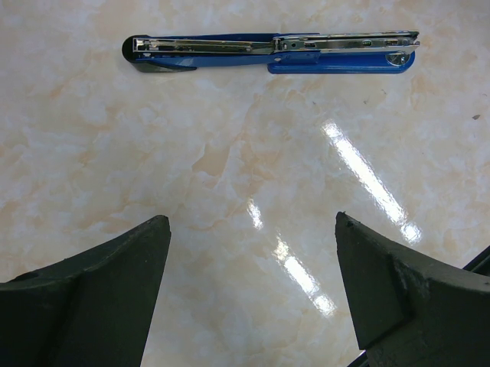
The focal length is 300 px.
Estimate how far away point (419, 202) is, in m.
0.306
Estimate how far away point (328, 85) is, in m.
0.308
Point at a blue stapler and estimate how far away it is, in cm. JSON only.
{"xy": [383, 53], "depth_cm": 29.3}
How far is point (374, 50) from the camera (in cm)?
28.6
